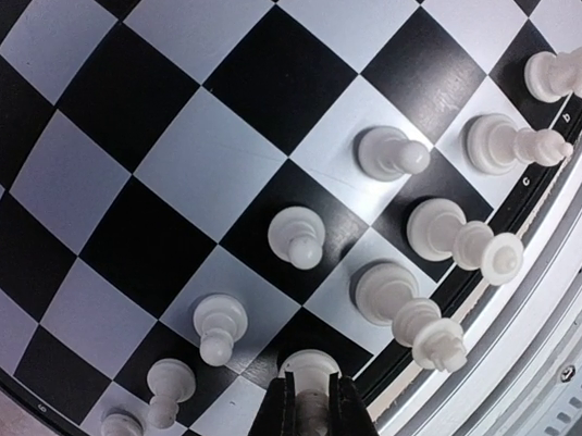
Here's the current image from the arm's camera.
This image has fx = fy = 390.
Of the pair point column 557, row 187 and point column 264, row 424, the one farther out is point column 557, row 187.
The z-distance from the camera to point column 195, row 365 is 11.6 centimeters.
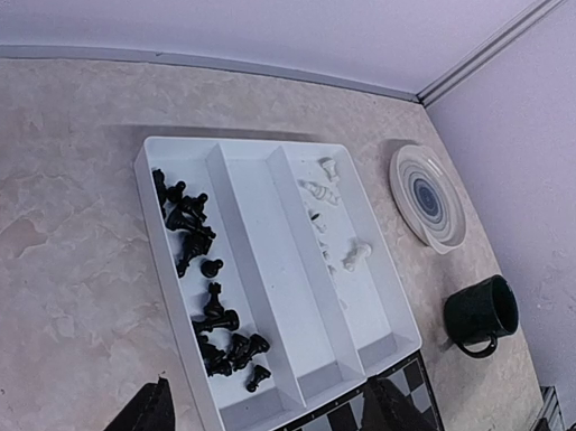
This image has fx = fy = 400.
Of the pair point column 247, row 378 and point column 438, row 309, the one farther out is point column 438, row 309.
The z-distance from the camera to point column 401, row 2 is 52.9 centimeters.
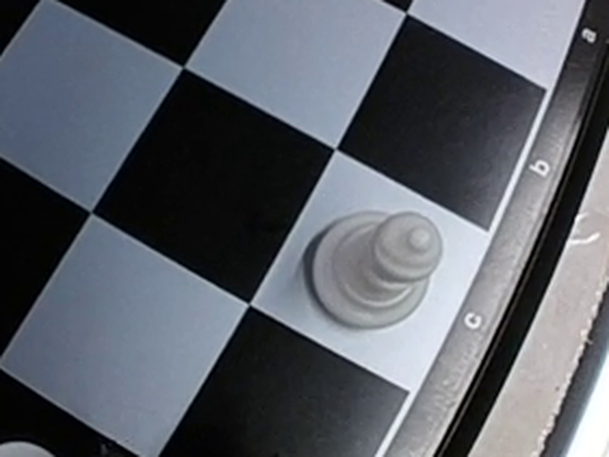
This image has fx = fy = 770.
The z-distance from the camera to point column 542, row 219 is 13.9 centimeters.
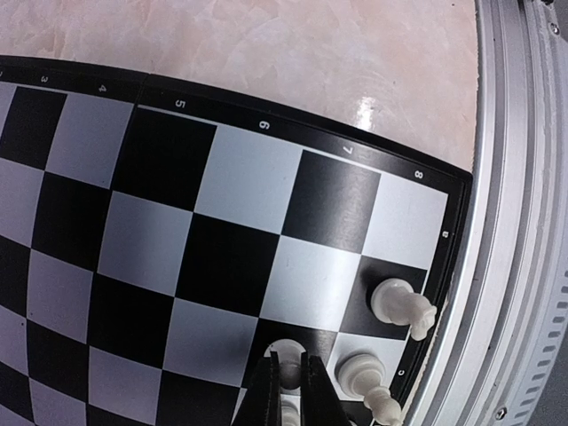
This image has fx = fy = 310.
The z-distance from the camera to point column 62, row 195 is 9.8 centimeters.
